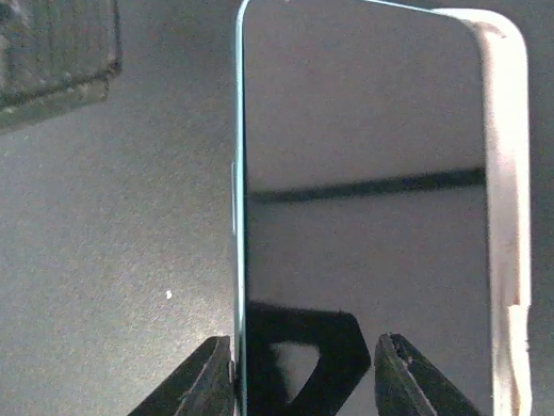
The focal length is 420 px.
> Depth reading at the surface at <33, 370>? Give it in millimetres. Leave out the unit.
160
> Depth reading at the surface at <44, 411>? Give it in millimetres. Leave out the unit.
159
> Depth reading at the surface at <426, 184>? Give it in millimetres. Leave out the unit.
127
> Depth reading at the surface at <279, 204>? Give it in millimetres. Leave out the unit.
127
> Depth reading at the surface at <298, 390>? Give it in millimetres. Leave out the unit.
124
> Depth reading at the surface at <90, 90>? Give it in millimetres. Leave out the unit.
72
